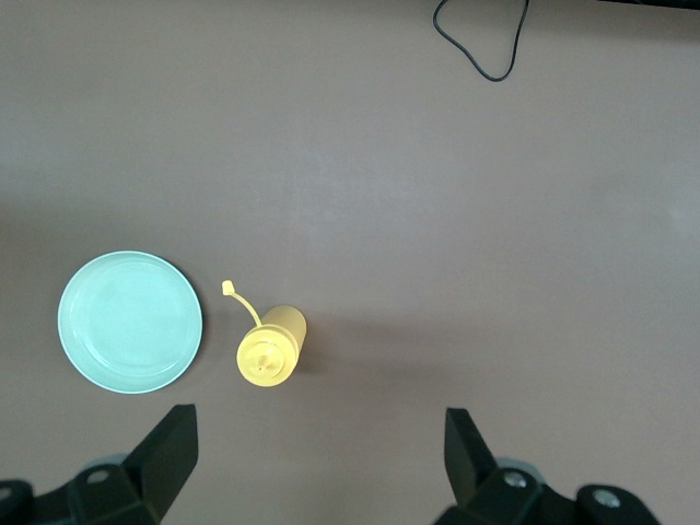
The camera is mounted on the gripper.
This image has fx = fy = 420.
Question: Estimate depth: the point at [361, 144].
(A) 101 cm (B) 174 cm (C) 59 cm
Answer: C

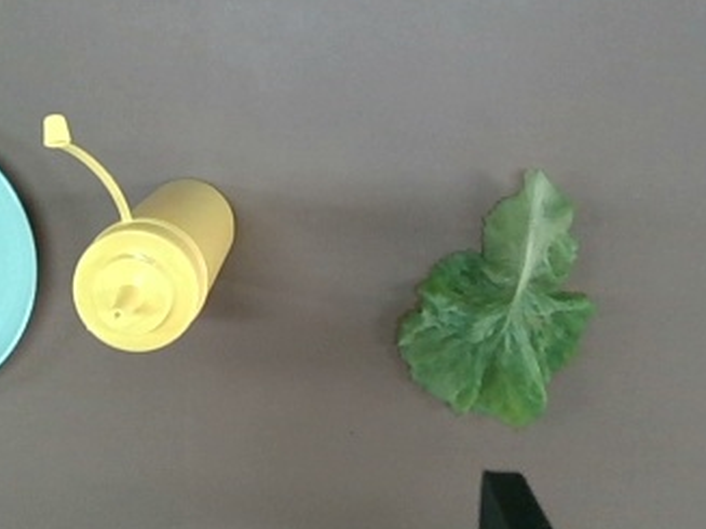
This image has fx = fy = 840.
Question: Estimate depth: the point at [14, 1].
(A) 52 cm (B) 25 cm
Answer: A

